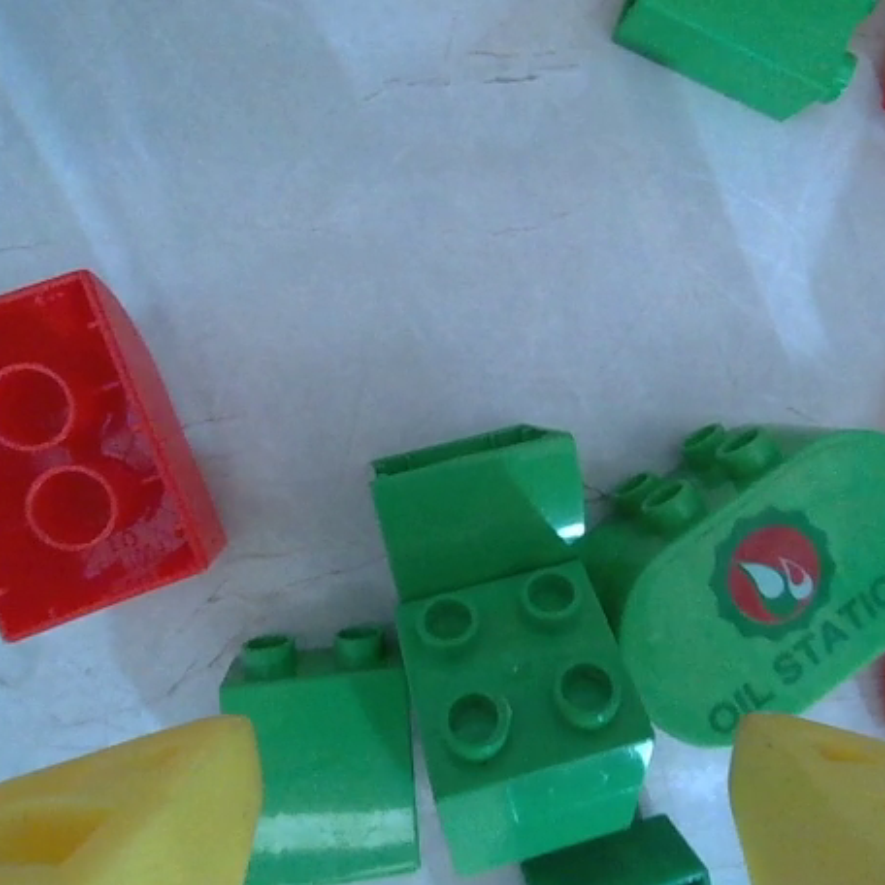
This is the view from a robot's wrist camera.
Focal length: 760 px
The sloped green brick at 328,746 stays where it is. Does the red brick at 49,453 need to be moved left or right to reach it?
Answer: right
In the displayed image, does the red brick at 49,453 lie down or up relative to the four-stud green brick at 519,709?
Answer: up
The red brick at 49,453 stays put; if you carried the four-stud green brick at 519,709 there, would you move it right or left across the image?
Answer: left
